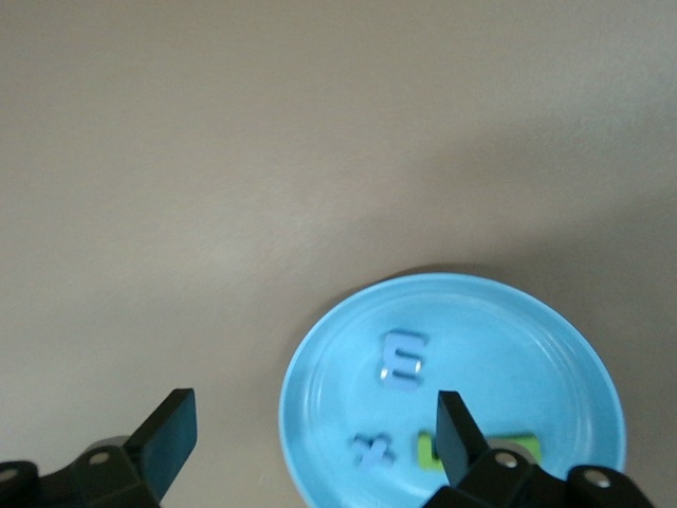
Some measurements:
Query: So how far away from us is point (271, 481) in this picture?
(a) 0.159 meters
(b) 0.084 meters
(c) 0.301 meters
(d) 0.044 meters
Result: (c)
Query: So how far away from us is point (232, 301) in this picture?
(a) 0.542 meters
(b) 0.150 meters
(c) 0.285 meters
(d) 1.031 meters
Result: (c)
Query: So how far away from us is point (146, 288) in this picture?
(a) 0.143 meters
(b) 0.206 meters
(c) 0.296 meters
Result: (c)
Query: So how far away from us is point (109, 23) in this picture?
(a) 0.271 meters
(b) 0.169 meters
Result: (a)
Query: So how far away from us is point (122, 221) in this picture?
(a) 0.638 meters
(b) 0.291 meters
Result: (b)
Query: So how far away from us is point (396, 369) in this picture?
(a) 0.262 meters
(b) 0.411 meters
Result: (a)
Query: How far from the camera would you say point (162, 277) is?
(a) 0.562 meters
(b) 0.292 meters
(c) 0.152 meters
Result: (b)
